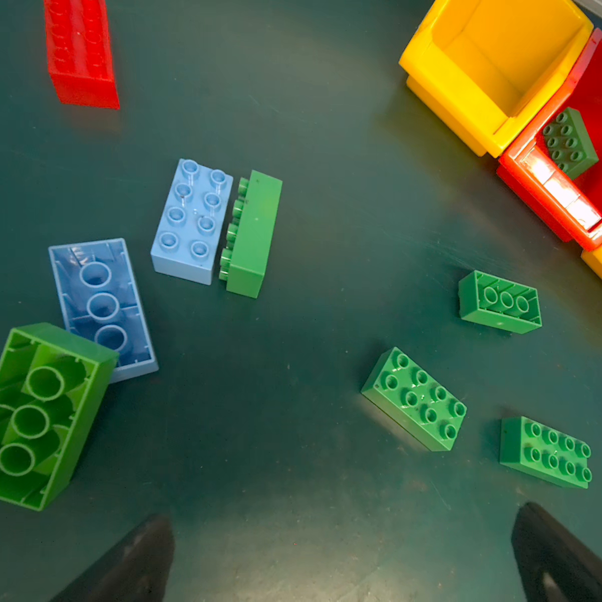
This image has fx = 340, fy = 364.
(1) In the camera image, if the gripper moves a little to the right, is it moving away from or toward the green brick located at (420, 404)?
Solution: Toward.
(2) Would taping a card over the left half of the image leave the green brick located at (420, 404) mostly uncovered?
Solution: Yes.
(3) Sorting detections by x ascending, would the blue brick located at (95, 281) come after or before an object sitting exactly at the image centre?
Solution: Before.
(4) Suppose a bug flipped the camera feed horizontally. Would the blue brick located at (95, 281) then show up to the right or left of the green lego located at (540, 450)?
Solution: Right.
